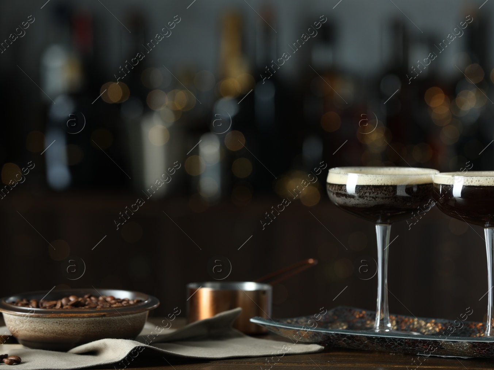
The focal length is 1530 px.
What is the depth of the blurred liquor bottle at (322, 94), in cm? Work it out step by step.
Edge pixels: (323, 22), (329, 166)
Physical size ≈ 19.6 cm
Apparent size = √((329 − 323)² + (166 − 22)²) = 144 px
Distance from the camera = focal length × physical size ÷ apparent size = 1530 × 19.6 ÷ 144 = 208.3 cm
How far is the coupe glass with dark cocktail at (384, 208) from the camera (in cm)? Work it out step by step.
Edge pixels: (382, 166), (382, 330)
Physical size ≈ 15.7 cm
Apparent size = 330 − 166 = 164 px
Distance from the camera = focal length × physical size ÷ apparent size = 1530 × 15.7 ÷ 164 = 146.5 cm
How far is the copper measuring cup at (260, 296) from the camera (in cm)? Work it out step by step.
Edge pixels: (186, 290), (317, 263)
Physical size ≈ 13.2 cm
Apparent size = √((317 − 186)² + (290 − 263)²) = 134 px
Distance from the camera = focal length × physical size ÷ apparent size = 1530 × 13.2 ÷ 134 = 150.7 cm
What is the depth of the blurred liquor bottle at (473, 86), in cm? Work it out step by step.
Edge pixels: (469, 11), (476, 170)
Physical size ≈ 21.3 cm
Apparent size = √((476 − 469)² + (170 − 11)²) = 159 px
Distance from the camera = focal length × physical size ÷ apparent size = 1530 × 21.3 ÷ 159 = 205.0 cm
